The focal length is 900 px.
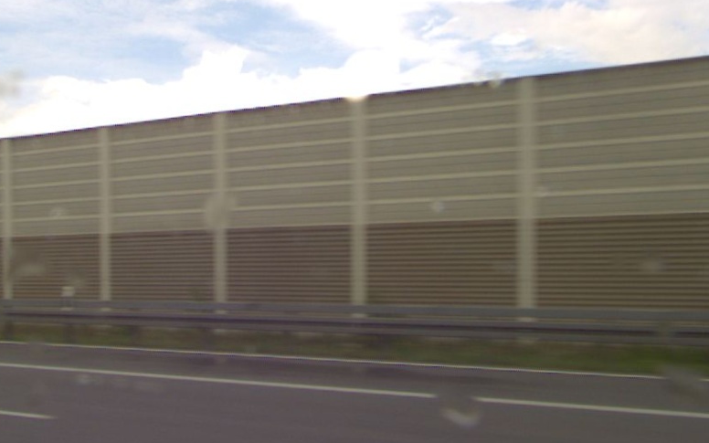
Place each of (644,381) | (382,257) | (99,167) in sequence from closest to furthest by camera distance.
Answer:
1. (644,381)
2. (382,257)
3. (99,167)

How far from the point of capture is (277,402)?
1083 centimetres

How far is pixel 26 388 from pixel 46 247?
1545 centimetres

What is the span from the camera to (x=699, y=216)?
19132 mm

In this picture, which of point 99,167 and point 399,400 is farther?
point 99,167

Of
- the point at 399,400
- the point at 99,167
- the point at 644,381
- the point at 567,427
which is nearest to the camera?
the point at 567,427

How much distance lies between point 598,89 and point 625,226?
113 inches

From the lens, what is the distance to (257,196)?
925 inches

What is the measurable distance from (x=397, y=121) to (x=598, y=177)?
472cm

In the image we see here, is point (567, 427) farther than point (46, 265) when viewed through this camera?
No

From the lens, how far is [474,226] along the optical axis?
20.9 m

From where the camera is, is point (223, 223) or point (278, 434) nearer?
point (278, 434)

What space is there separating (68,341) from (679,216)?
13644 mm

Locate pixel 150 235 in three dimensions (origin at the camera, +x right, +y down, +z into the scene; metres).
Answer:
(-5.75, 0.36, 24.64)

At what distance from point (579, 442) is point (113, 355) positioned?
1037 centimetres

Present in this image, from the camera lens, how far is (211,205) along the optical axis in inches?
948

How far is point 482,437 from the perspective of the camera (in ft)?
28.6

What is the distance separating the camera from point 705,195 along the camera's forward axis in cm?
1928

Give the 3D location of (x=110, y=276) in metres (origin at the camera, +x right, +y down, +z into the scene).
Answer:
(-7.11, 1.52, 25.29)

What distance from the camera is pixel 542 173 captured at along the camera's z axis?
20558 mm

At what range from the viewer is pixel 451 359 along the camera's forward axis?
17.5 metres

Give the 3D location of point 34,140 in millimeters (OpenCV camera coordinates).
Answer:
(-9916, -2450, 26800)

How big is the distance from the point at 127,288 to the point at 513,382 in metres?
14.6
